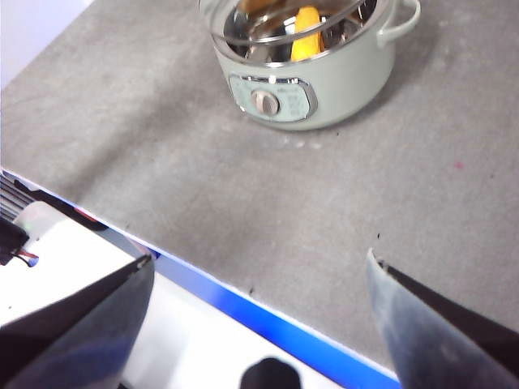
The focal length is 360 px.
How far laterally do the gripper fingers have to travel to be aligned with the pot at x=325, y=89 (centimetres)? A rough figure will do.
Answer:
7 centimeters to the right
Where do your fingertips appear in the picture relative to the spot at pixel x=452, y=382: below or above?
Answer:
above
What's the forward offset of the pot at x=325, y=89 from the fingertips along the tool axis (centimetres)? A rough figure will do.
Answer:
35 centimeters
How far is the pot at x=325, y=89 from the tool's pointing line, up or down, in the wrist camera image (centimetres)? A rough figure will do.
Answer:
3 centimeters up
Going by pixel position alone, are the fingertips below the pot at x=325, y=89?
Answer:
yes
